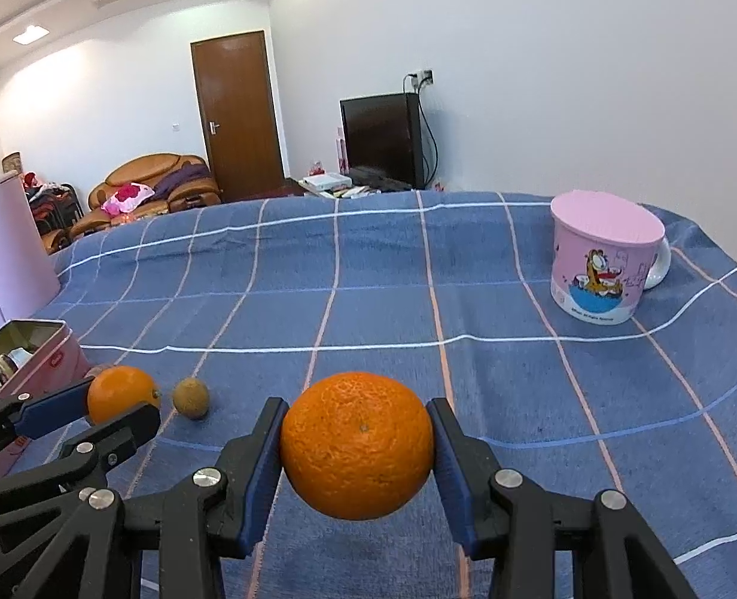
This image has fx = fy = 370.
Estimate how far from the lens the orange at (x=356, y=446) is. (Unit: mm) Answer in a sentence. The orange at (x=356, y=446) sits 89 mm from the camera.
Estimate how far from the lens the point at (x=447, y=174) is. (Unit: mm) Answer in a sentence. The point at (x=447, y=174) sits 1552 mm from the camera.
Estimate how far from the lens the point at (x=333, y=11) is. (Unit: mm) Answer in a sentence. The point at (x=333, y=11) sits 1953 mm from the camera.
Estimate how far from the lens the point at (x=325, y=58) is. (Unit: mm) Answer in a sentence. The point at (x=325, y=58) sits 2320 mm from the camera.
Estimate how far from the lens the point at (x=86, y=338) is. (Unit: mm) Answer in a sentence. The point at (x=86, y=338) sits 298 mm from the camera.
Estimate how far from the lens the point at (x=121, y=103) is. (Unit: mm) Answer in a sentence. The point at (x=121, y=103) sits 2968 mm from the camera.
